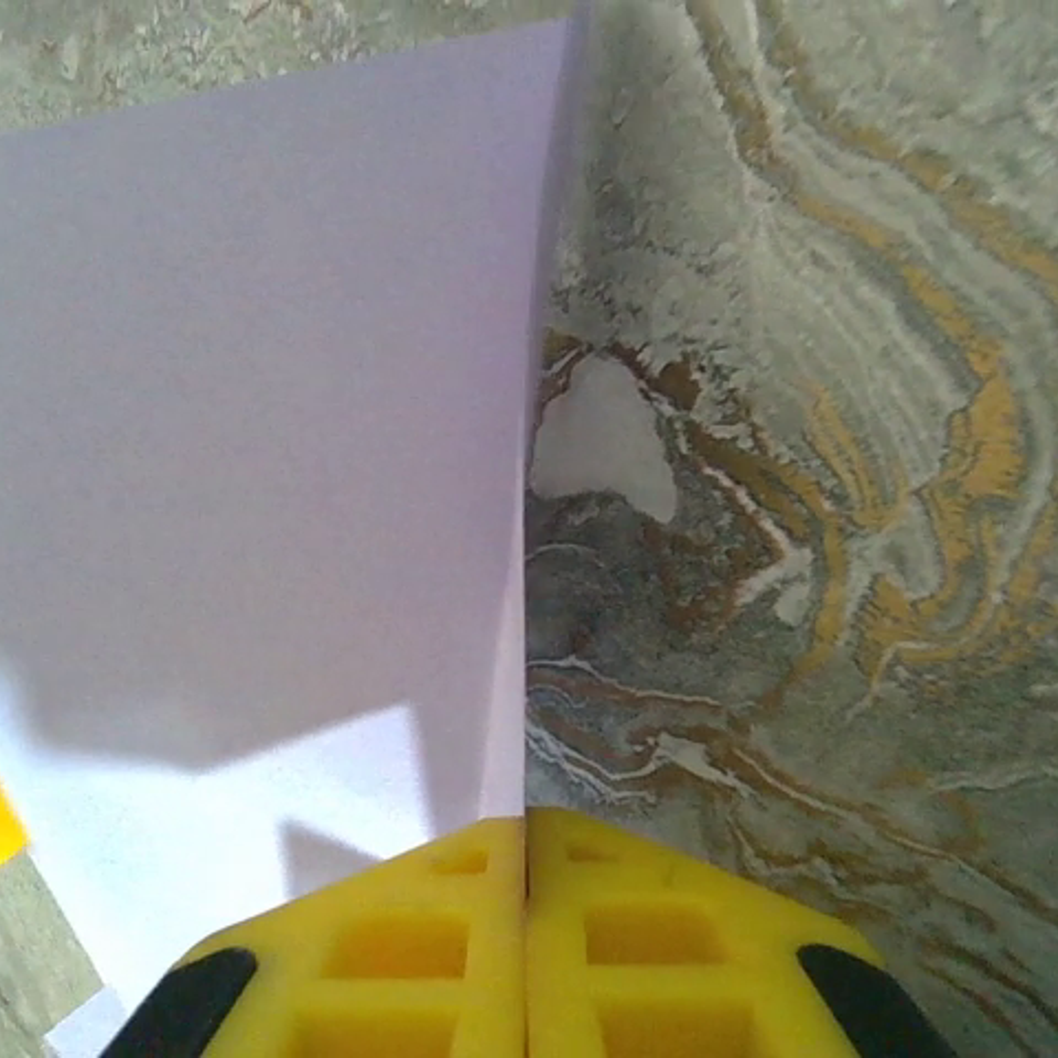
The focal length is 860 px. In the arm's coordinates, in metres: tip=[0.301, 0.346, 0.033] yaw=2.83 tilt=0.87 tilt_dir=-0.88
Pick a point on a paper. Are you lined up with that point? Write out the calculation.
Paper: at (170, 397)
Where the gripper would land, going straight down: (609, 822)
Gap right in the image ≈ -0.064 m
Gap up in the image ≈ 0.056 m
Image right, in the arm's axes = (cos(yaw), sin(yaw)) = (cos(2.83), sin(2.83)) = (-0.952, 0.307)
Image up, in the arm's axes = (-sin(yaw), cos(yaw)) = (-0.307, -0.952)
Move = gap right × image right + gap up × image up = -0.064 × (-0.952, 0.307) + 0.056 × (-0.307, -0.952) = (0.044, -0.073) m
Goal = tip + move = (0.301, 0.346) + (0.044, -0.073) = (0.345, 0.273) m
Distance to move = √(0.044² + (-0.073)²) = 0.085 m
Lined up (within 0.02 m)? 0.085 ≥ 0.02, so no
